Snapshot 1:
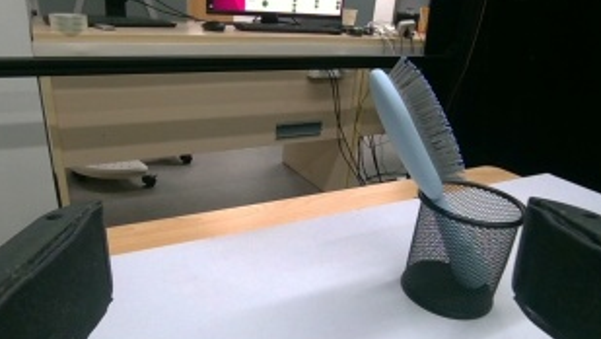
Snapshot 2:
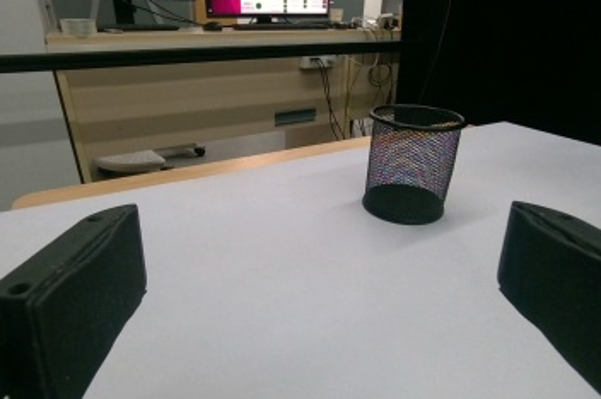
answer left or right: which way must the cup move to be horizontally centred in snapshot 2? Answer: Left
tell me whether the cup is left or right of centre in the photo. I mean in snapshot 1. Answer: Right
